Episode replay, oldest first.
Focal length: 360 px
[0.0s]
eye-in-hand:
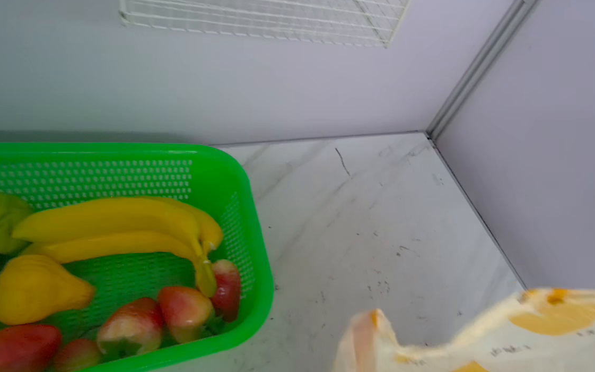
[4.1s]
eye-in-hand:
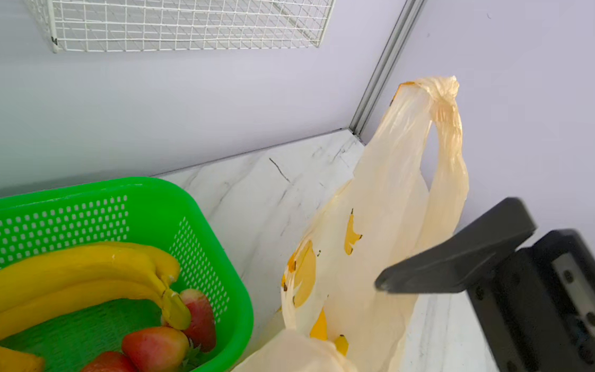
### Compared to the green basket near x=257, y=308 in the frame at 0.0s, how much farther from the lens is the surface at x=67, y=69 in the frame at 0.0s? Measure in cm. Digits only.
8.4

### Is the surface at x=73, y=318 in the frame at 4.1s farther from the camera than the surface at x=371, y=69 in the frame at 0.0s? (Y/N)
N.

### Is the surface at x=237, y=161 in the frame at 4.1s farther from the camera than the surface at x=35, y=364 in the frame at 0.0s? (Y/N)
Y.

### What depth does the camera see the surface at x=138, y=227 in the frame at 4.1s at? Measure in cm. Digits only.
53.3

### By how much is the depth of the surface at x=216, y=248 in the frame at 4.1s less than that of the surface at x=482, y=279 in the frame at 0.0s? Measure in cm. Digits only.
18.2

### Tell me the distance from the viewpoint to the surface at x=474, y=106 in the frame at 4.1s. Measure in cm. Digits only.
74.4

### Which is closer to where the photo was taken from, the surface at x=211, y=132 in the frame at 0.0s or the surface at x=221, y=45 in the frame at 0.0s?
surface at x=221, y=45 in the frame at 0.0s

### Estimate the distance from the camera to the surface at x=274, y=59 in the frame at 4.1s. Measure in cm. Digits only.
67.1

